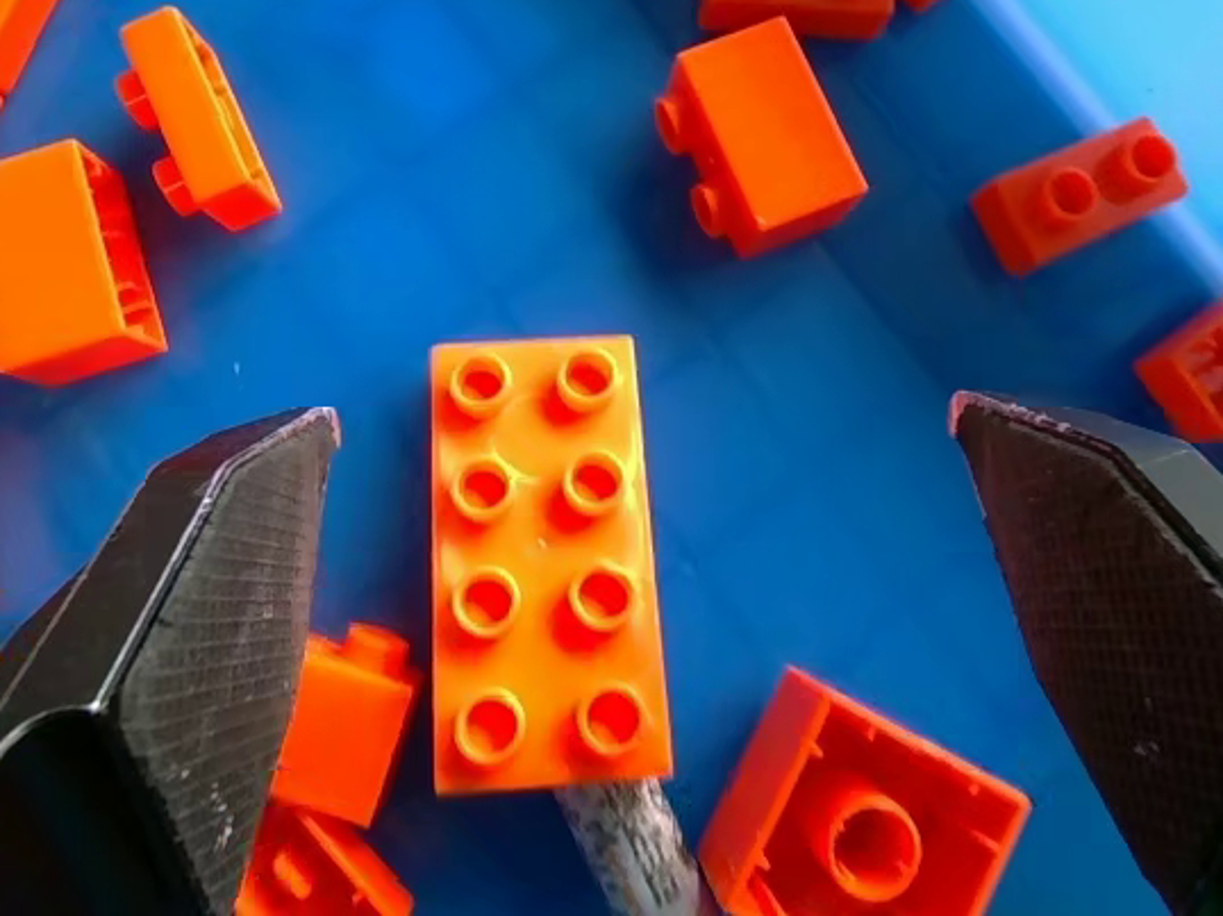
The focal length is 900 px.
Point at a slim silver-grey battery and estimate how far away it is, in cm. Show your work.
Location: (624, 848)
Edge pixels: (593, 875), (683, 832)
Apparent span = sqrt((683 - 593)**2 + (875 - 832)**2) = 100 px
Actual span ~ 1.3 cm
Distance from the camera = focal length * actual span / apparent span = 900 * 1.3 / 100 = 11.7 cm
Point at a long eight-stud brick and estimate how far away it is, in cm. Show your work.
Location: (535, 551)
Edge pixels: (531, 339), (554, 786)
Apparent span = sqrt((554 - 531)**2 + (786 - 339)**2) = 448 px
Actual span ~ 5.7 cm
Distance from the camera = focal length * actual span / apparent span = 900 * 5.7 / 448 = 11.5 cm
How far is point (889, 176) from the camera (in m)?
0.144
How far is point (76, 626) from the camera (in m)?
0.060
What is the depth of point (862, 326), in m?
0.139
